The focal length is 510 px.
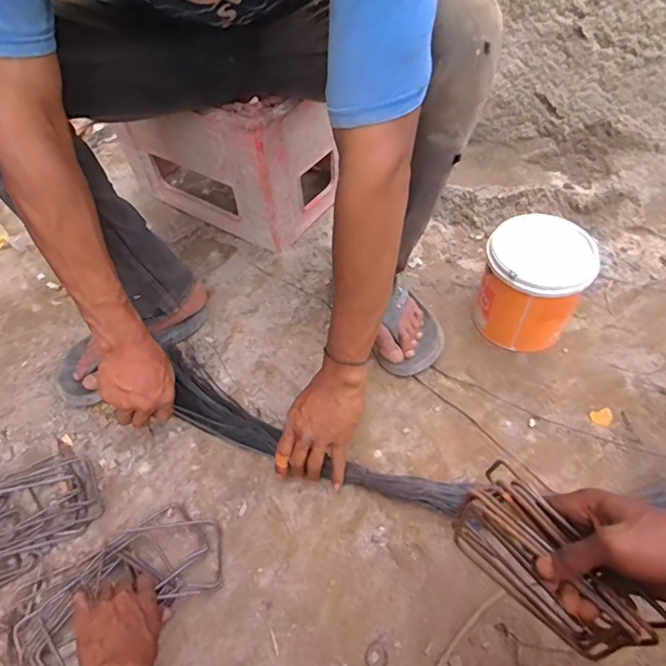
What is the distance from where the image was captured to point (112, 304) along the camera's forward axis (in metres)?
0.627

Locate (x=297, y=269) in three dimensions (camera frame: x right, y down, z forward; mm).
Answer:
(-72, -127, 1007)

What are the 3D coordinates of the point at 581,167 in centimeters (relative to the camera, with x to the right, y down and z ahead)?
(54.1, -36.1, 110.4)

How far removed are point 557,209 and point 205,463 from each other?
2.776 feet

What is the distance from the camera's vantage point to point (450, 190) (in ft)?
3.576

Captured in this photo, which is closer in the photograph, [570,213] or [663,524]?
[663,524]

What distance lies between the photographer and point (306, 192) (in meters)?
1.148

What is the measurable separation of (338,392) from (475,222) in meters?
0.596

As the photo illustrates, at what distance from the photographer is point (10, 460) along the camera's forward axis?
78.9cm

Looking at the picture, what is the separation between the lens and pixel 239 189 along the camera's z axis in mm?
967

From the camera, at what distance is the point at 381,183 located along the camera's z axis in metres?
0.482

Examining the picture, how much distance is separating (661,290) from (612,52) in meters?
0.530

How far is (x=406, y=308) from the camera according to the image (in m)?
0.881

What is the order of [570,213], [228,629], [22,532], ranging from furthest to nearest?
[570,213]
[22,532]
[228,629]

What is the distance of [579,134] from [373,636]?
3.458 ft

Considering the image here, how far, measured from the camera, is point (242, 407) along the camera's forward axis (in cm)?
82.0

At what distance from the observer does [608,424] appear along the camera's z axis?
0.788 metres

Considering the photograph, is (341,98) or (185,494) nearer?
(341,98)

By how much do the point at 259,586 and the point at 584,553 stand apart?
43.9 centimetres

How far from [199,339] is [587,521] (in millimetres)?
696

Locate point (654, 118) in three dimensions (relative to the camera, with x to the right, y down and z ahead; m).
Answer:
(0.680, -0.455, 1.073)

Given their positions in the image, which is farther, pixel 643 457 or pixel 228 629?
pixel 643 457

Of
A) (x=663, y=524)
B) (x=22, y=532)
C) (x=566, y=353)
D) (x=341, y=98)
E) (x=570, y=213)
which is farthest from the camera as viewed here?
(x=570, y=213)
